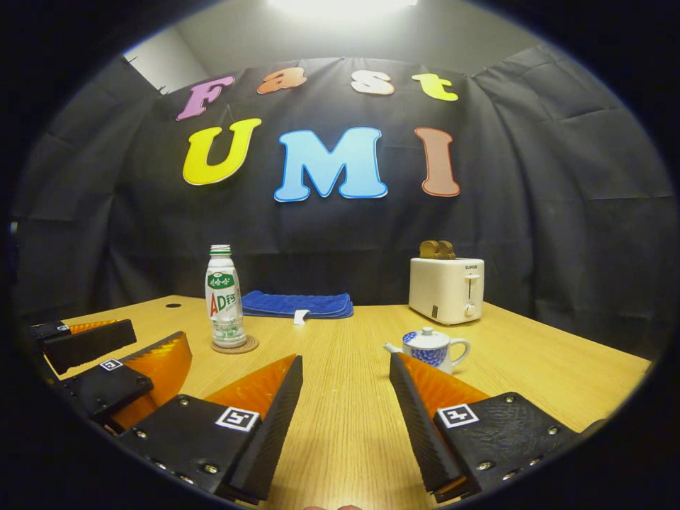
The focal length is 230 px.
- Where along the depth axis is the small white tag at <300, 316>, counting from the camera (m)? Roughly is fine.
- The small white tag at <300, 316> sits about 0.50 m away.
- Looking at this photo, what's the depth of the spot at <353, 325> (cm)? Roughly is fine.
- I'd estimate 48 cm.
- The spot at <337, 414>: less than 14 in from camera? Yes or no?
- Yes
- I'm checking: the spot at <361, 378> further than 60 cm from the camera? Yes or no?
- No
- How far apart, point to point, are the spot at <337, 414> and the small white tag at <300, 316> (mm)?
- About 343 mm apart.
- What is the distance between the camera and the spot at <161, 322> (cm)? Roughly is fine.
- The spot at <161, 322> sits about 40 cm away.
